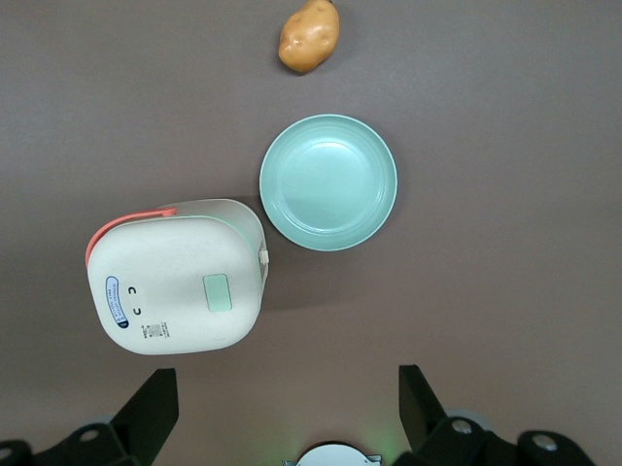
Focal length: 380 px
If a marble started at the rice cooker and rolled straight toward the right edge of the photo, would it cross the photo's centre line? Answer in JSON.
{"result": "yes"}
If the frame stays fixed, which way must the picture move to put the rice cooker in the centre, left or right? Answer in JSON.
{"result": "right"}
